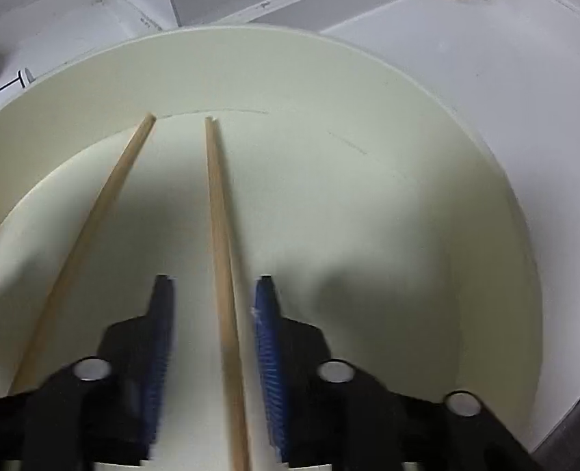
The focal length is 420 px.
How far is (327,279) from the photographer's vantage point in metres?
0.188

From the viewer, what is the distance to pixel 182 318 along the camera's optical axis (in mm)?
182

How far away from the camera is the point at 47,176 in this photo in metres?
0.231

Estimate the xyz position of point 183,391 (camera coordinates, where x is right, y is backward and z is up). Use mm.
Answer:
(-42, -165, -67)

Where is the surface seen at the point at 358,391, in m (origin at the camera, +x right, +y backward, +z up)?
(0.014, -0.078, -0.031)

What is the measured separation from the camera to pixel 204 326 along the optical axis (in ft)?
0.590

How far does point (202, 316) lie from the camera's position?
182 mm

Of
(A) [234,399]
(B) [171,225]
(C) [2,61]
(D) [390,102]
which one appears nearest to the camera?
(A) [234,399]

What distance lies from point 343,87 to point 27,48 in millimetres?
404

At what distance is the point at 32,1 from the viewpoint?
377mm

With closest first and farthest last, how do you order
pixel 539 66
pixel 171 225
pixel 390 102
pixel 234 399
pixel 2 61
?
pixel 234 399
pixel 390 102
pixel 171 225
pixel 539 66
pixel 2 61

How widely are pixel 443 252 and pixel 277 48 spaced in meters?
0.133

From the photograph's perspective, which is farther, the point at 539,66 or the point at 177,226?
the point at 539,66

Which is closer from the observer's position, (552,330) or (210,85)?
(552,330)

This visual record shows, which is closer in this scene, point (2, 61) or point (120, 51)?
point (120, 51)

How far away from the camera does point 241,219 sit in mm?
207

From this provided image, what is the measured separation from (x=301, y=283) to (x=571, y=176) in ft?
0.658

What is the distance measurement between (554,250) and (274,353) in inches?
7.80

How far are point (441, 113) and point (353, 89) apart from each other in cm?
5.5

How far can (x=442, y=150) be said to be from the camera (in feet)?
0.561

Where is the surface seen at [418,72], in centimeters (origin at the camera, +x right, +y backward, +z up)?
(10.2, -29.5, 12.0)

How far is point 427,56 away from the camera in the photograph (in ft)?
1.001

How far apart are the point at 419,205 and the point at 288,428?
146 millimetres
